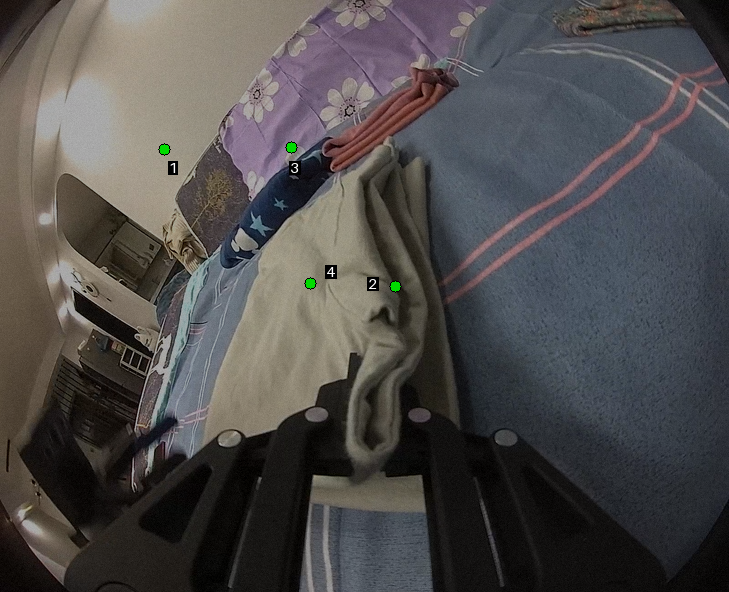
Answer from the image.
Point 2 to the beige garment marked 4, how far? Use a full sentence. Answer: From point 2 to the beige garment marked 4 it is 91 mm.
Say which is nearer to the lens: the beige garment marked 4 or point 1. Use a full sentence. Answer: Comparing the beige garment marked 4 with point 1, the nearer to the camera is the beige garment marked 4.
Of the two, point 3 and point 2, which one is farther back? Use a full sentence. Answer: Of point 3 and point 2, the one farther from the camera is point 3.
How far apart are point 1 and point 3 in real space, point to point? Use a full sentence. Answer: A string stretched from point 1 to point 3 would measure 939 mm.
